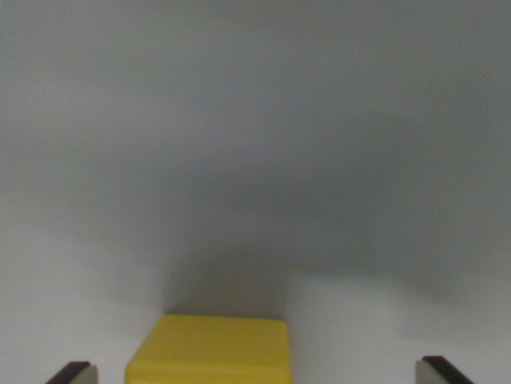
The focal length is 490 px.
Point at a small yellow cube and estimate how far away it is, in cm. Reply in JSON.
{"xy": [187, 350], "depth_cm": 14.0}
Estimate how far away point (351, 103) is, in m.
0.168
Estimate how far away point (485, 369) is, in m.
0.171
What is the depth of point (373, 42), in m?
0.167
